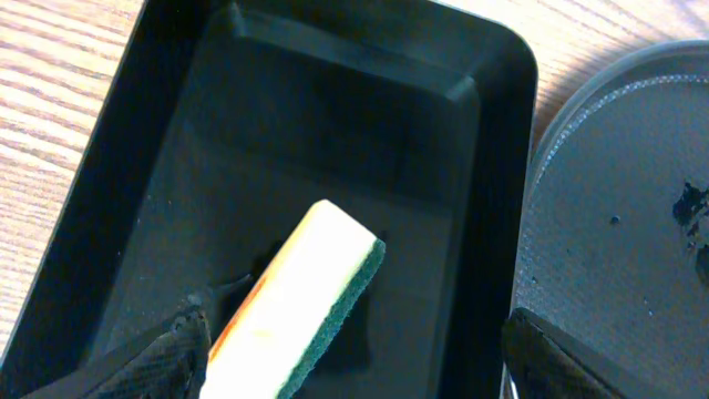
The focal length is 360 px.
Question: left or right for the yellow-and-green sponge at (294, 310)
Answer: left

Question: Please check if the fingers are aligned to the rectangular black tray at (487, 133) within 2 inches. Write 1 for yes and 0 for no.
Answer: 0

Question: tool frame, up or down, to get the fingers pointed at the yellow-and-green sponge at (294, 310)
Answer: down

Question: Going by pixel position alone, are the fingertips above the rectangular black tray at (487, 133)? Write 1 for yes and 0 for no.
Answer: 0

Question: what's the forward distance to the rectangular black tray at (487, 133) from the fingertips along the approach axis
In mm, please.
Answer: 139 millimeters

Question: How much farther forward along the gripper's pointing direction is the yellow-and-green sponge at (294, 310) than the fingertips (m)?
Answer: 0.030 meters

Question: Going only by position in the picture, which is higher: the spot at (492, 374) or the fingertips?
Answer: the fingertips

